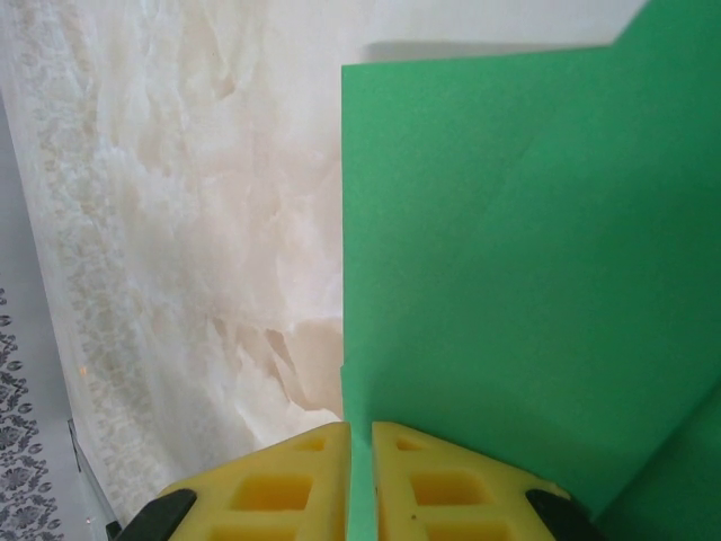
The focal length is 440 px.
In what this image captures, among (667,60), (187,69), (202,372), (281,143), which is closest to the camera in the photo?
(667,60)

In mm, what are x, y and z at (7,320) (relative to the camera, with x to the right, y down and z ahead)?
(-416, 53, 516)

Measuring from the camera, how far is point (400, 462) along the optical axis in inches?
2.81

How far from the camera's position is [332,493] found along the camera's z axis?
6.3cm

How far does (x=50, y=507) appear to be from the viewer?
1.932 ft

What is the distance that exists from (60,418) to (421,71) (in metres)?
0.68

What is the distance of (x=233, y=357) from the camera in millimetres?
147

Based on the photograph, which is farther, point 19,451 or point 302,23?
point 19,451

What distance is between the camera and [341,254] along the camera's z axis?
0.314 ft

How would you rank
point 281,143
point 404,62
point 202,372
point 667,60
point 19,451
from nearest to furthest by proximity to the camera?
point 667,60, point 404,62, point 281,143, point 202,372, point 19,451

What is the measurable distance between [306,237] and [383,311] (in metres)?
0.03

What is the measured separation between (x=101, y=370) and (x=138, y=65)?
0.25 meters

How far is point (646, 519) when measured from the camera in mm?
60

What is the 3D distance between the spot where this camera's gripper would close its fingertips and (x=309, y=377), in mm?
27

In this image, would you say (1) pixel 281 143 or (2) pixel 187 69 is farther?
(2) pixel 187 69

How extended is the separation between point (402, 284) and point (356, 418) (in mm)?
35

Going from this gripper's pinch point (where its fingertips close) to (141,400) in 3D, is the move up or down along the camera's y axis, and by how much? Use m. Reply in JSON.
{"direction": "down", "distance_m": 0.037}

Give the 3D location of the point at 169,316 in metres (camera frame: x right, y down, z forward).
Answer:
(-0.081, 0.017, 0.187)

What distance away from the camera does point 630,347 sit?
5.7cm

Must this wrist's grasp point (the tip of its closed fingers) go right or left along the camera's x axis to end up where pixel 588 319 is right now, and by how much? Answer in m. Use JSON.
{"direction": "right", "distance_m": 0.031}

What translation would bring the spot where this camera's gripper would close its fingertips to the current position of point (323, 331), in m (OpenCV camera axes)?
(-0.009, -0.022, 0.013)

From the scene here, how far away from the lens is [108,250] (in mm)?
243

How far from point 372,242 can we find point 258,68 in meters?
0.05

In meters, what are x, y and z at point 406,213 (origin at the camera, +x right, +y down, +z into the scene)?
(0.008, -0.011, 0.079)

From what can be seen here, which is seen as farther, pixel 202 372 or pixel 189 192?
pixel 202 372

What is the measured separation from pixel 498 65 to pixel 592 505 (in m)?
0.07

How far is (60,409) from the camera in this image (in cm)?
56.6
